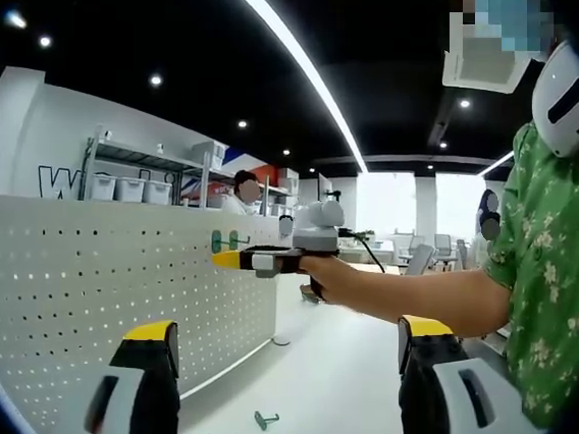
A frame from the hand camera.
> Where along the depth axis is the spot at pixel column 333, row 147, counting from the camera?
4.81 meters
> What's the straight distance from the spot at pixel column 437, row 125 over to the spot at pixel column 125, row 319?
4.41 meters
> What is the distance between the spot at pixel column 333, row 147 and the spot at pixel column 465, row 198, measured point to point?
3.87 meters
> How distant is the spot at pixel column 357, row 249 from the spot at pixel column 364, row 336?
2.88 meters
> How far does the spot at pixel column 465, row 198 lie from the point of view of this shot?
4.34 meters
